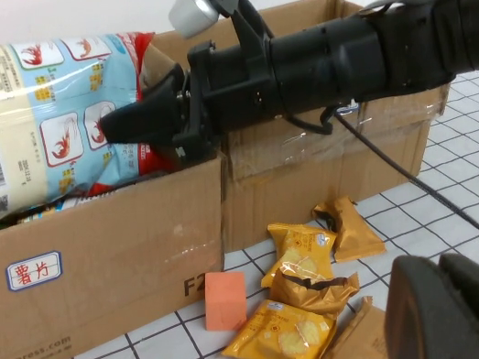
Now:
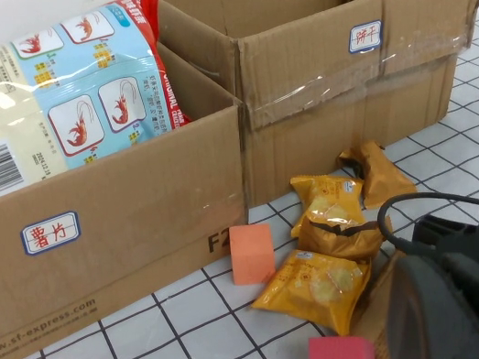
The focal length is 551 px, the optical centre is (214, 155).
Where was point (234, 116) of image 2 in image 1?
[217, 169]
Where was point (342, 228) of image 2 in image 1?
[313, 282]
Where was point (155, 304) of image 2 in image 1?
[128, 345]
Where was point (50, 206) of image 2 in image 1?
[37, 246]
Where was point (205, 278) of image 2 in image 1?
[178, 322]
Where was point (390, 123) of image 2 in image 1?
[364, 179]
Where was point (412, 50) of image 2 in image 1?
[388, 115]
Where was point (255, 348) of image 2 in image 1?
out of view
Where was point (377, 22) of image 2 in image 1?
hidden
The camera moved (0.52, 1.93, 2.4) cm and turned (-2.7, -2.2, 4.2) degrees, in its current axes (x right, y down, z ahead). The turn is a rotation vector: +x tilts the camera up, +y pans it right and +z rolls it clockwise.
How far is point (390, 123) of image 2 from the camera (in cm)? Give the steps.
In image 1: (364, 179)
Lens distortion: small
Corrected for the turn = (364, 179) rotated by (2.7, 2.2, -4.2) degrees = (387, 141)
Shift in y = 141 - 123 = 18 px
Pixels from centre = 141 - 155 = -14 px
Depth = (focal length × move down - pixels from centre × move ahead) / shift = (551 × 1.93 - (-14) × 2.4) / 18 = (1063.43 - (-33.6)) / 18 = 1097.03 / 18 = 60.9 cm
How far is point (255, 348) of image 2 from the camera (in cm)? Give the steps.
In image 1: out of view, so can't triangulate
Estimated depth ≈ 42.8 cm
